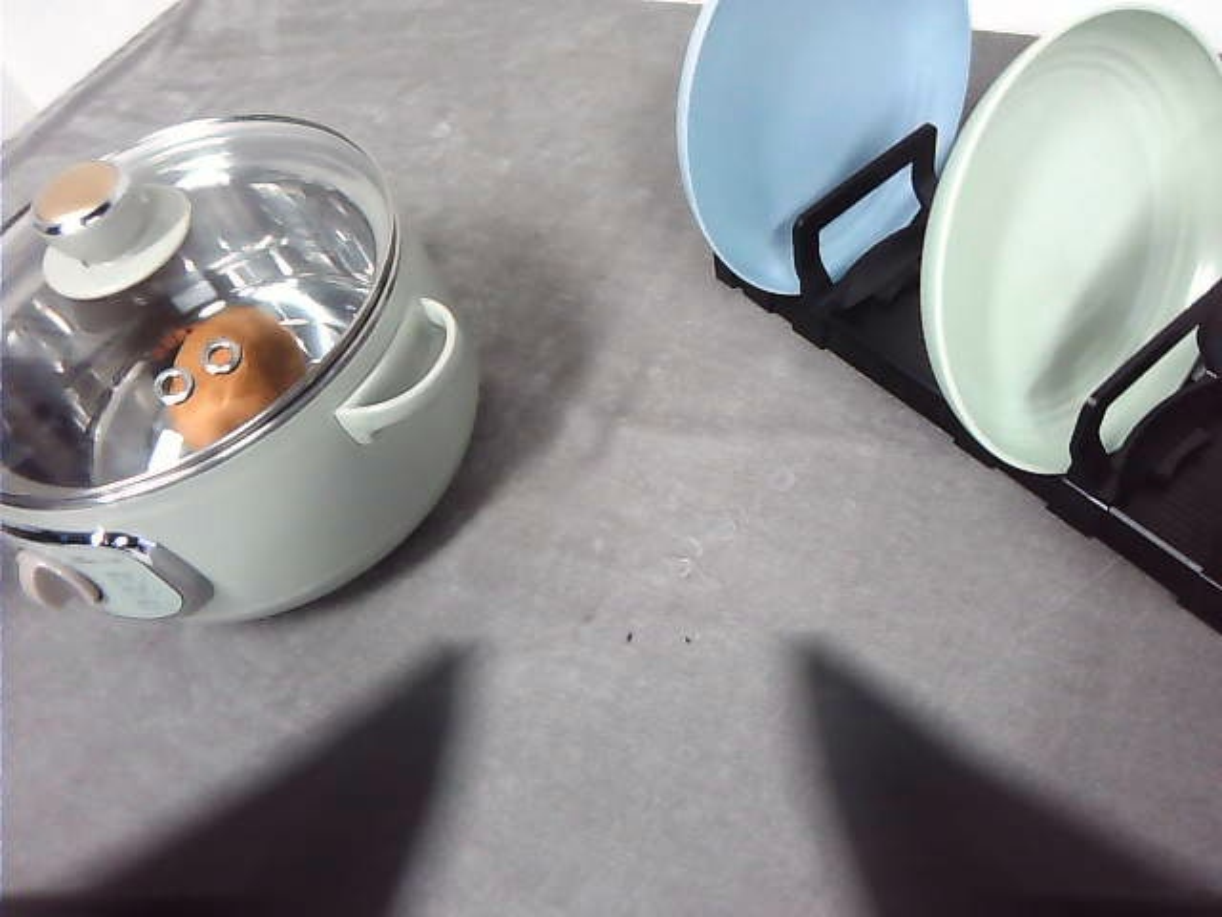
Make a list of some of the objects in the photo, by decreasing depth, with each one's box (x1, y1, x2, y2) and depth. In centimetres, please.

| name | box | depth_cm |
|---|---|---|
| glass pot lid | [0, 117, 397, 508] | 51.3 |
| light blue plate | [678, 0, 972, 294] | 46.4 |
| orange brown round object | [168, 306, 307, 449] | 45.4 |
| white electric cooking pot | [0, 117, 477, 621] | 43.2 |
| black dish rack | [714, 124, 1222, 632] | 41.2 |
| light green plate | [922, 8, 1222, 474] | 40.4 |
| orange brown round object | [34, 160, 120, 225] | 37.5 |

